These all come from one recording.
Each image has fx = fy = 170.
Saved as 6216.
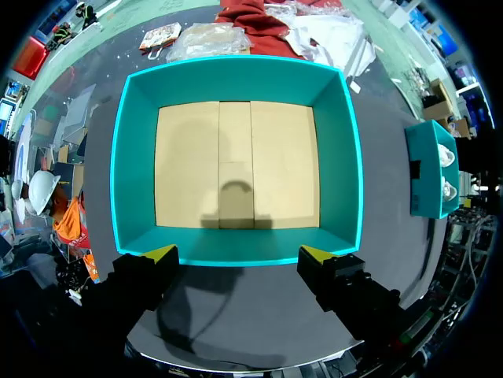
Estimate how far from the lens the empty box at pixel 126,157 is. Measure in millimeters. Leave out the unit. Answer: 225
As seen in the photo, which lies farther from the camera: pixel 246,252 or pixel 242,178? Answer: pixel 242,178
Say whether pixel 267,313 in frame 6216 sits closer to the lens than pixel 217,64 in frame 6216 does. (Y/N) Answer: N
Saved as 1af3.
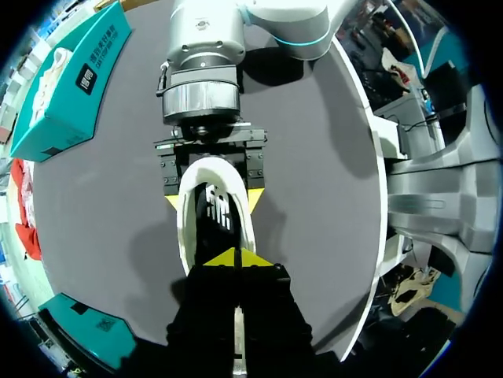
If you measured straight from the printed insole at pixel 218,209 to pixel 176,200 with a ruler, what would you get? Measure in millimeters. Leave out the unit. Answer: 54
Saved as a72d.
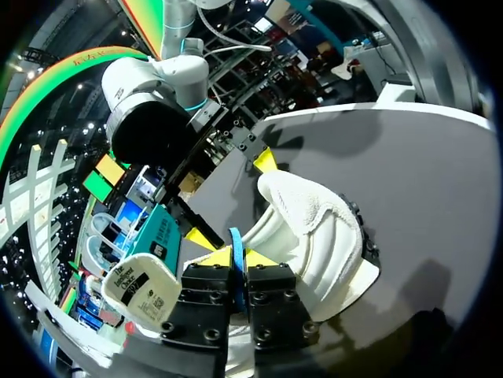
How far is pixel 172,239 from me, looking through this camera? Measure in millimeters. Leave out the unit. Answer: 526
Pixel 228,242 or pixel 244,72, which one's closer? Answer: pixel 228,242
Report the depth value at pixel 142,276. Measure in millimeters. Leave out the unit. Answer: 102
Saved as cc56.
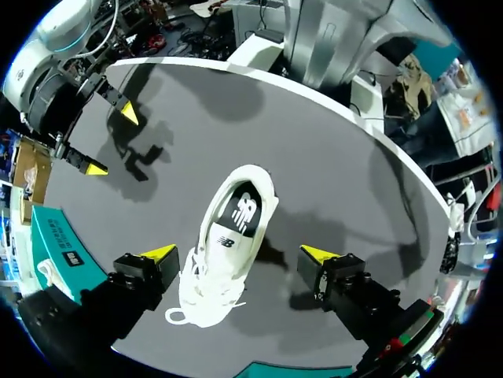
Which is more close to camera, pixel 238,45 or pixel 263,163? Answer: pixel 263,163
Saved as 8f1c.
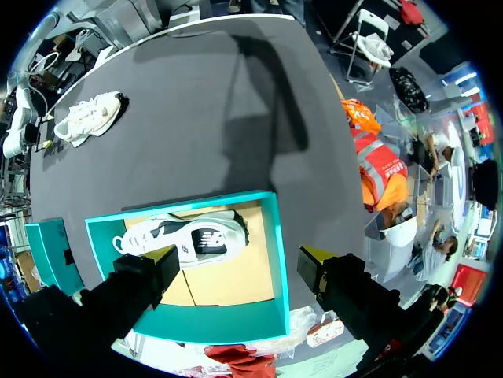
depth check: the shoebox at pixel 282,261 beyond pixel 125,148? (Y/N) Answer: N
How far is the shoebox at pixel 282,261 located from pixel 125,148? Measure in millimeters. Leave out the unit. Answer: 451
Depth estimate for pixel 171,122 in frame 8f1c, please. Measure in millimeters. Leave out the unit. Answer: 360
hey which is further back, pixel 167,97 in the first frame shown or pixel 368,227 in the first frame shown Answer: pixel 368,227 in the first frame shown
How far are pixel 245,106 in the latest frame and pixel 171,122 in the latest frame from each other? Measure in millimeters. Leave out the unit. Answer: 186
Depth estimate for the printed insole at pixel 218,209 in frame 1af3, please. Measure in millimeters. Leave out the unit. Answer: 205
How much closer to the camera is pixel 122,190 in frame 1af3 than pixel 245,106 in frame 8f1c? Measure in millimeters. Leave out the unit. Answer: 137
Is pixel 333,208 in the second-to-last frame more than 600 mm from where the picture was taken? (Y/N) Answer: N
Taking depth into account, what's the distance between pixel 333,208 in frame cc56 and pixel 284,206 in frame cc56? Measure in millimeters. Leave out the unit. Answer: 100
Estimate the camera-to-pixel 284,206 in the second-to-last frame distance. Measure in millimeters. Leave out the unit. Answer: 293
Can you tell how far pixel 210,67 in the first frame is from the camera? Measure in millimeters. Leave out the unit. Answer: 210
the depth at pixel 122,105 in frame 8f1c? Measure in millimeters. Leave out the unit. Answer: 355
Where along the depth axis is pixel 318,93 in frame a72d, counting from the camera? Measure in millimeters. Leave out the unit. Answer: 2332
